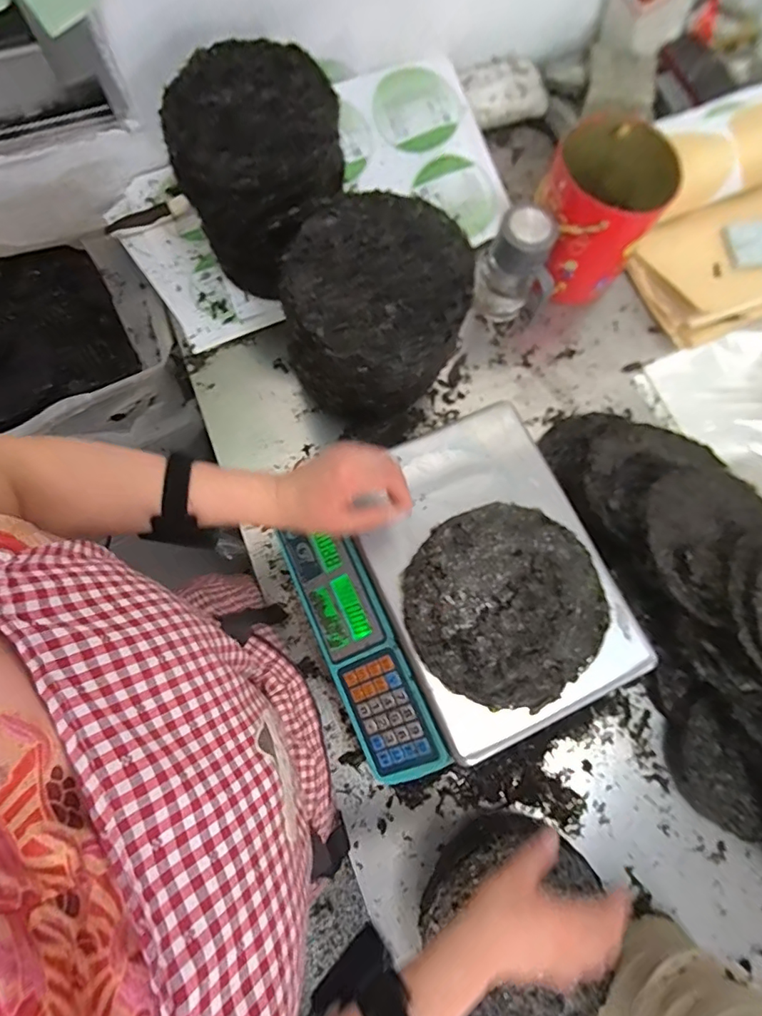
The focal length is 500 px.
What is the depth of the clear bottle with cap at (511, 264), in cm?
71.1
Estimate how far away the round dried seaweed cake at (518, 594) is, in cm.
50.4
